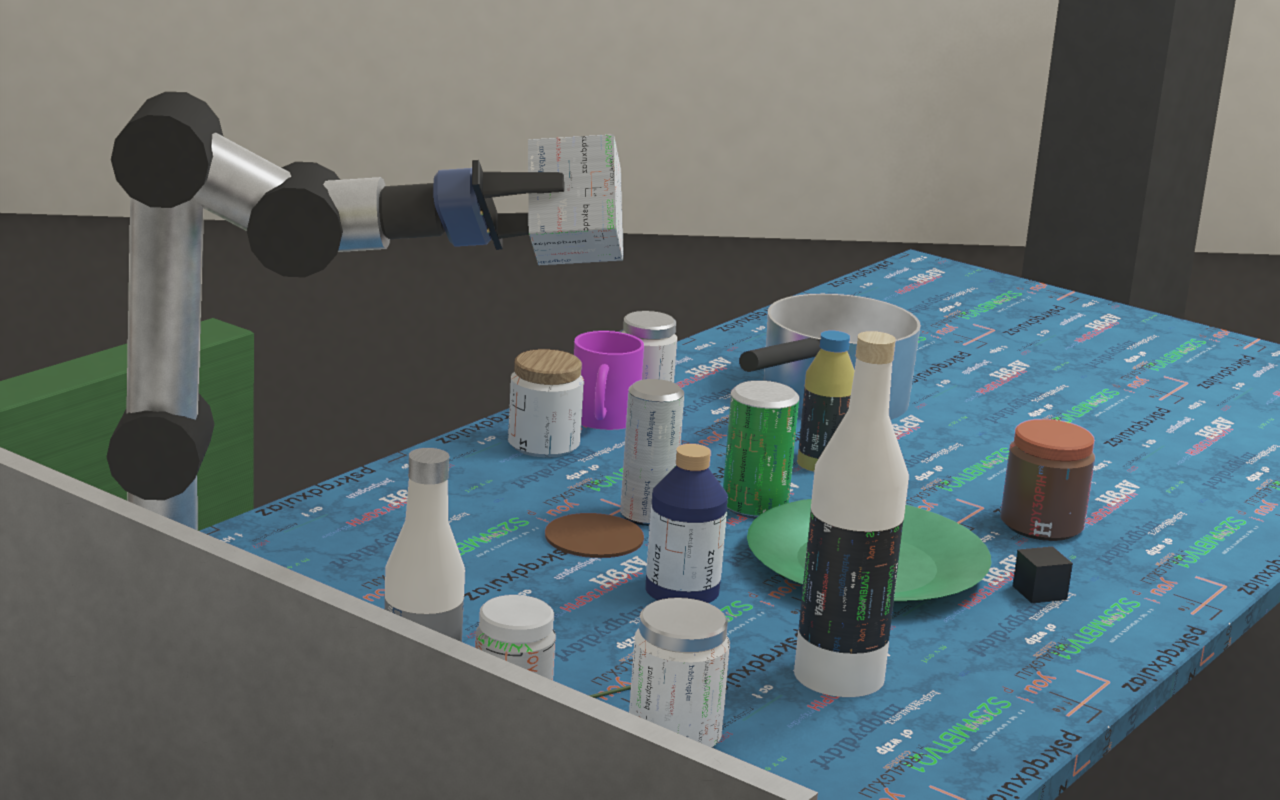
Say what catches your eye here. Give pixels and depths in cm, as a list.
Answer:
- coaster (594,535): 204.9 cm
- can (760,447): 209.0 cm

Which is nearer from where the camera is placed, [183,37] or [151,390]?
[151,390]

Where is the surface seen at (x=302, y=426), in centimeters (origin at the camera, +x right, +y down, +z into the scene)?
(-66.8, 5.2, 430.4)

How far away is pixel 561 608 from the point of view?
1.910m

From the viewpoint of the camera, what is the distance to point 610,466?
2220mm

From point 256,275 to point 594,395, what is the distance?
3.014 m

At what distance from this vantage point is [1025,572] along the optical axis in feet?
6.529

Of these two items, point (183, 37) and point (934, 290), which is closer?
point (934, 290)

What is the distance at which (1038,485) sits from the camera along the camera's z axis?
2095mm

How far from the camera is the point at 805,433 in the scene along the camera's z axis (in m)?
2.238

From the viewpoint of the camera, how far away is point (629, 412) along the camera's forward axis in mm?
2059

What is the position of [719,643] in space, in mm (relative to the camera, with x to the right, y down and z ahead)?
(61, 186, 1661)

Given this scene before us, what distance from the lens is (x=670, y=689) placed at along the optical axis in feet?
5.437

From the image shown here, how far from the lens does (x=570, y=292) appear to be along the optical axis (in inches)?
205.24

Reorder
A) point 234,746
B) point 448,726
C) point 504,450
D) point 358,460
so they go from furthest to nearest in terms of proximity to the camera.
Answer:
point 358,460
point 504,450
point 234,746
point 448,726

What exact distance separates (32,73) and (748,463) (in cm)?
377.2

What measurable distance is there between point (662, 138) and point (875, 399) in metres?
3.966

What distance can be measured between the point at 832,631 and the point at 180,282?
1.976ft
